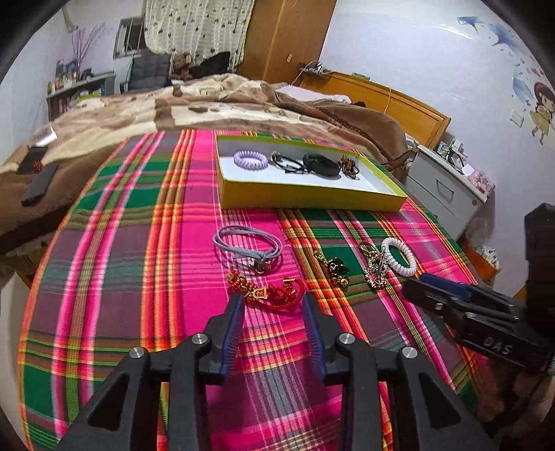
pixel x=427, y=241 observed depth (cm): 27.3
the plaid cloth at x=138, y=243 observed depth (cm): 15.8
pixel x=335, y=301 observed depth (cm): 16.4
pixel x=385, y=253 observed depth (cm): 21.6
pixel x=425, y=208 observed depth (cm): 36.6
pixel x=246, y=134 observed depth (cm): 40.0
